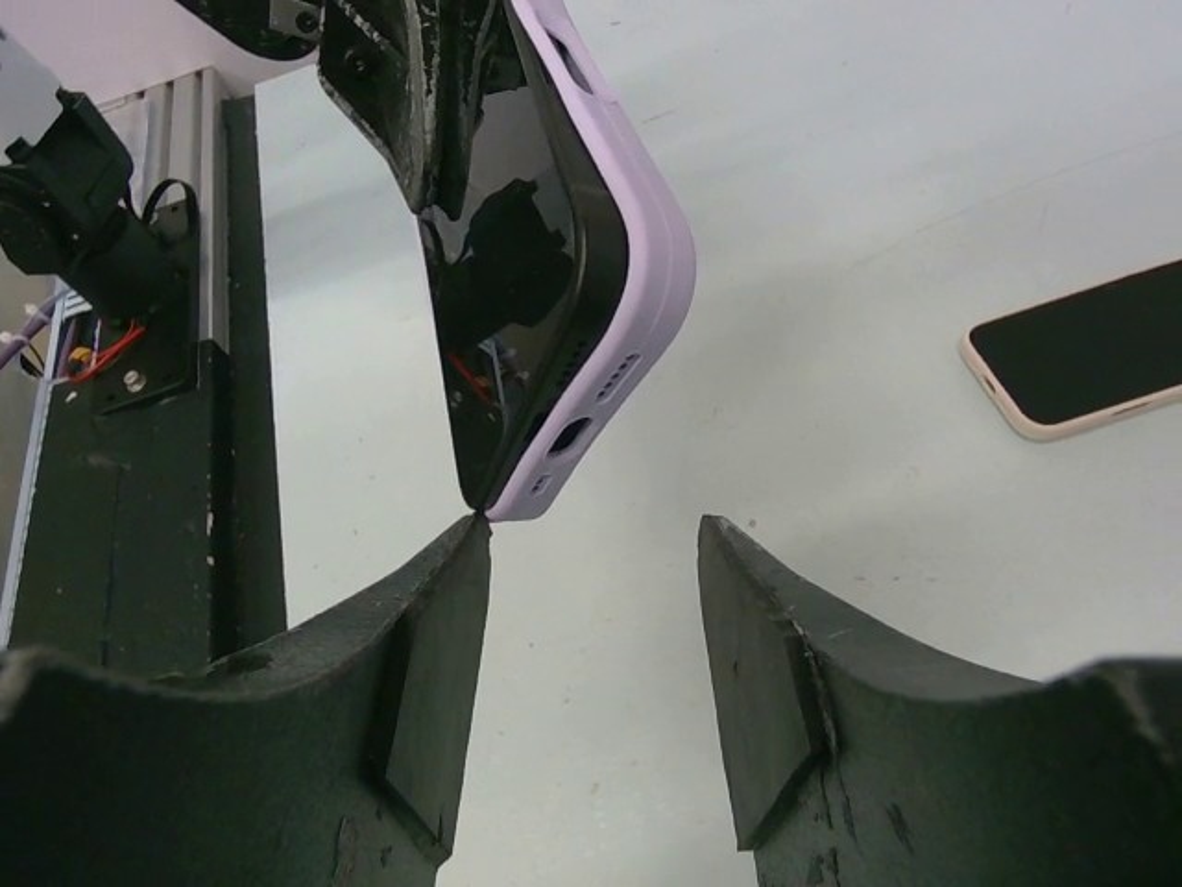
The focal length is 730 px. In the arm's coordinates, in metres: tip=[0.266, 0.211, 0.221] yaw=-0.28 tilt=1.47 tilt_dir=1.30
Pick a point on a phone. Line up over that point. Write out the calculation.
Phone: at (495, 278)
Where the gripper would land: (593, 529)
Offset right in the image ≈ -0.012 m
Offset up in the image ≈ 0.035 m
Image right, in the arm's axes = (cos(yaw), sin(yaw)) = (cos(-0.28), sin(-0.28)) = (0.961, -0.276)
Image up, in the arm's axes = (-sin(yaw), cos(yaw)) = (0.276, 0.961)
Move = offset right · image right + offset up · image up = -0.012 · (0.961, -0.276) + 0.035 · (0.276, 0.961) = (-0.002, 0.037) m
Target = tip + move = (0.266, 0.211) + (-0.002, 0.037) = (0.264, 0.248) m
Length of the move = √((-0.002)² + 0.037²) = 0.037 m
Lined up already (within 0.02 m)? 0.037 ≥ 0.02, so no
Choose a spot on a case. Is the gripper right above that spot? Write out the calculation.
Case: at (638, 222)
Where the gripper would land: (593, 529)
Offset right in the image ≈ 0.017 m
Offset up in the image ≈ 0.016 m
Image right, in the arm's axes = (cos(yaw), sin(yaw)) = (cos(-0.28), sin(-0.28)) = (0.961, -0.276)
Image up, in the arm's axes = (-sin(yaw), cos(yaw)) = (0.276, 0.961)
Move = offset right · image right + offset up · image up = 0.017 · (0.961, -0.276) + 0.016 · (0.276, 0.961) = (0.021, 0.011) m
Target = tip + move = (0.266, 0.211) + (0.021, 0.011) = (0.287, 0.222) m
Length of the move = √(0.021² + 0.011²) = 0.024 m
Lined up (within 0.02 m)? 0.024 ≥ 0.02, so no
